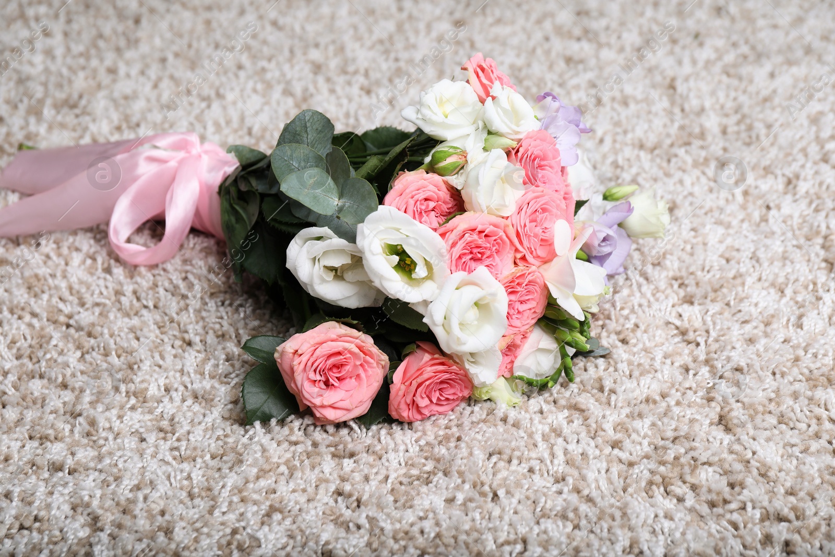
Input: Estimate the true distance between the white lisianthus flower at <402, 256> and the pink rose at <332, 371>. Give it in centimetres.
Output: From the white lisianthus flower at <402, 256> to the pink rose at <332, 371> it is 6 cm.
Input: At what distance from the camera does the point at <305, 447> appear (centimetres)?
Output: The depth of the point at <305, 447> is 48 cm.
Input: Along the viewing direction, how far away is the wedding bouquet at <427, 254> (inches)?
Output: The wedding bouquet at <427, 254> sits 17 in from the camera.
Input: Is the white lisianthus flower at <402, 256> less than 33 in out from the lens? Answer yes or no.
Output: Yes.
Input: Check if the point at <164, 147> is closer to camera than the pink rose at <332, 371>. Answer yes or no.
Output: No.
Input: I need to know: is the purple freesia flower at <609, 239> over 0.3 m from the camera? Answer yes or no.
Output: Yes.
